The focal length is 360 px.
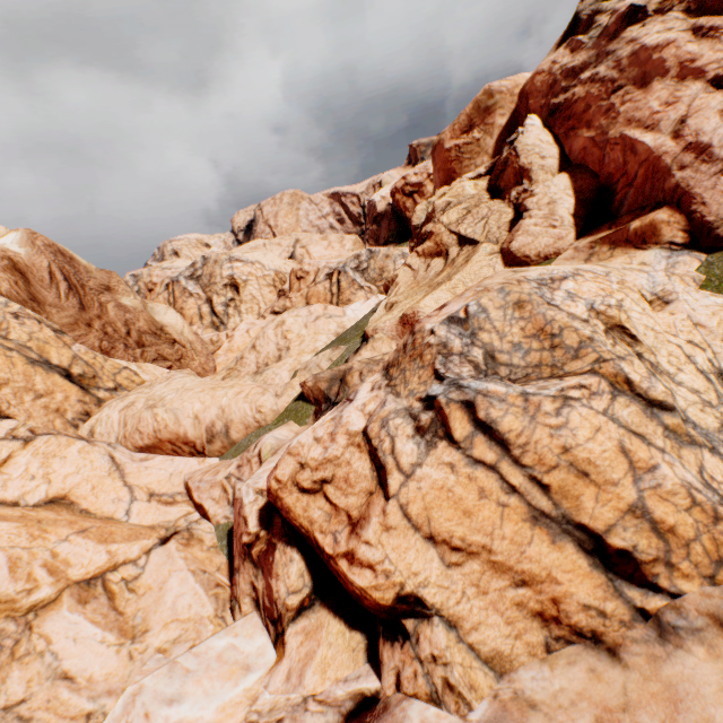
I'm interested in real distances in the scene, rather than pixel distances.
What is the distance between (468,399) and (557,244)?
20.3 feet

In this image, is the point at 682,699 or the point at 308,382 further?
the point at 308,382

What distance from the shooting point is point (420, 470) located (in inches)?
172

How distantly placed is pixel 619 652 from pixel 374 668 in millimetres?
2745

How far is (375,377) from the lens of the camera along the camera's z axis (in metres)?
5.85

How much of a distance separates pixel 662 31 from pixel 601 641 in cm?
1137

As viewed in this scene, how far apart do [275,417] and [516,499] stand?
7388 mm

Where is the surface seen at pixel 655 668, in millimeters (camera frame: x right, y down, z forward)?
(2762, 2878, 3393)

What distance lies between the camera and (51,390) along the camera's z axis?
11789 mm

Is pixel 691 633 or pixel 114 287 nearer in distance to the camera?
pixel 691 633

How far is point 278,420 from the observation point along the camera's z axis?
32.4 ft

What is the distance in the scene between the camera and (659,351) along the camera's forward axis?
15.8 feet

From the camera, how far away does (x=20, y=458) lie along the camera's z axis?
912 centimetres

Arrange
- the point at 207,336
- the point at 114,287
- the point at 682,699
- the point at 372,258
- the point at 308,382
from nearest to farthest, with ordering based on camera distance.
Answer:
the point at 682,699, the point at 308,382, the point at 114,287, the point at 372,258, the point at 207,336

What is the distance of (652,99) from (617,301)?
18.3ft

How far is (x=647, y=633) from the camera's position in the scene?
12.1 ft

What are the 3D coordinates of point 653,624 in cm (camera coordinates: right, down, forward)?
(300, 270, 371)

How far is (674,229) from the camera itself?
263 inches

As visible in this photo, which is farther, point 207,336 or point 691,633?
point 207,336

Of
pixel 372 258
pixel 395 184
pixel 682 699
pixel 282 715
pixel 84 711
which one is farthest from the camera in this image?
pixel 395 184

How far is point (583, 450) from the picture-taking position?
157 inches

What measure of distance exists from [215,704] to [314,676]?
126 centimetres

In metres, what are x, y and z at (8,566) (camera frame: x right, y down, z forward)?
(-6.42, 3.73, 6.57)
